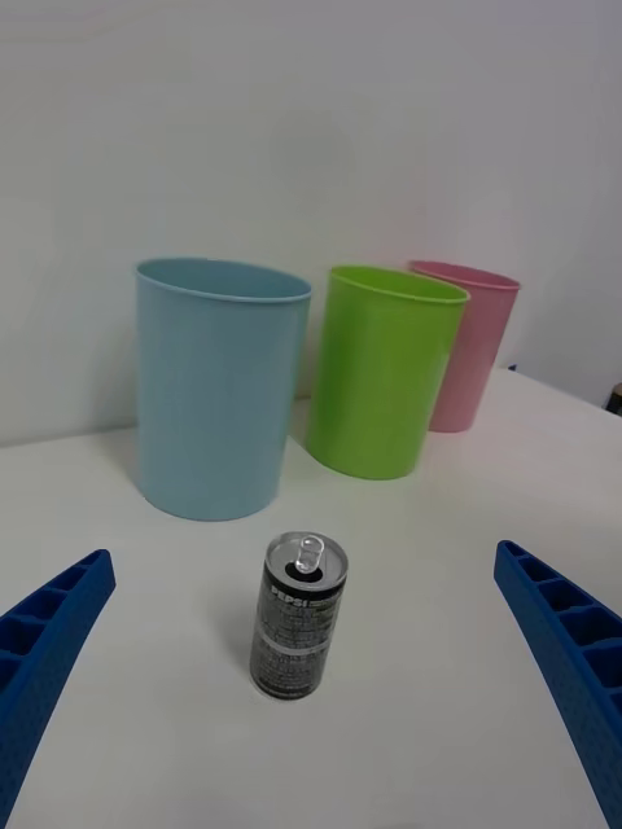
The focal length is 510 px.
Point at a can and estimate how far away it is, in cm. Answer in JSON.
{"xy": [298, 631], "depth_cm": 31.0}
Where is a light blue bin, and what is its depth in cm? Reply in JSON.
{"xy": [218, 384], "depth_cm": 42.6}
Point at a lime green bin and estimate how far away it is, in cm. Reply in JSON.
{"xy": [381, 367], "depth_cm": 54.5}
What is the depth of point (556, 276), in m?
1.022
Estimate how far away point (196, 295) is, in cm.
38.9
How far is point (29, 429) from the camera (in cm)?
56.3
